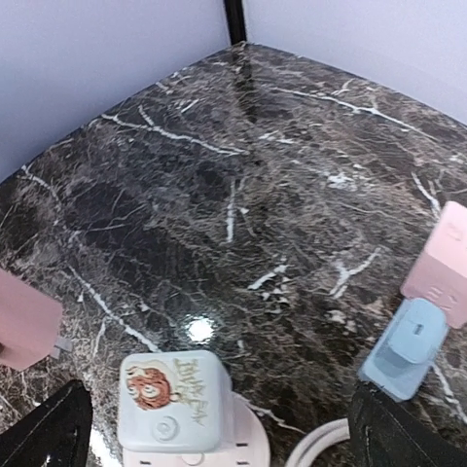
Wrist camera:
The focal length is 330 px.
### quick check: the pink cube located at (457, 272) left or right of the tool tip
right

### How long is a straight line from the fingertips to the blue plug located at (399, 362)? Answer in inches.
5.5

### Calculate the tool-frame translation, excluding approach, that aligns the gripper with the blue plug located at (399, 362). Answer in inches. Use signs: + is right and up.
4.3, -2.3

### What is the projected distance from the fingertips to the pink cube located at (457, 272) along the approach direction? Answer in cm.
8.6

